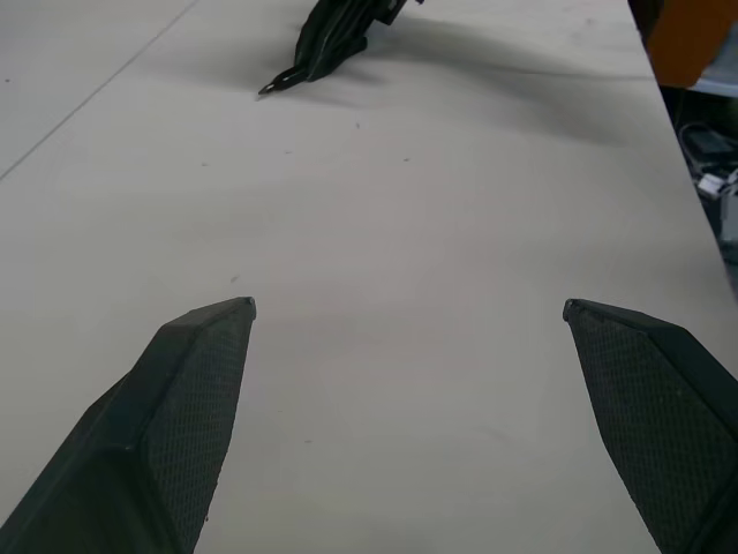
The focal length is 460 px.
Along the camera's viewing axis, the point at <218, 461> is 79 millimeters out.
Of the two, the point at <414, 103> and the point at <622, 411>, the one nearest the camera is the point at <622, 411>.
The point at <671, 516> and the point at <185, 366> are 76 millimeters apart.
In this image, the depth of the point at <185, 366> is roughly 68 millimeters.
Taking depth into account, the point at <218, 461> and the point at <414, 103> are 284 millimeters apart.
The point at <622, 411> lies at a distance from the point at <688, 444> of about 16 millimeters.
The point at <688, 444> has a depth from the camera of 64 millimeters.
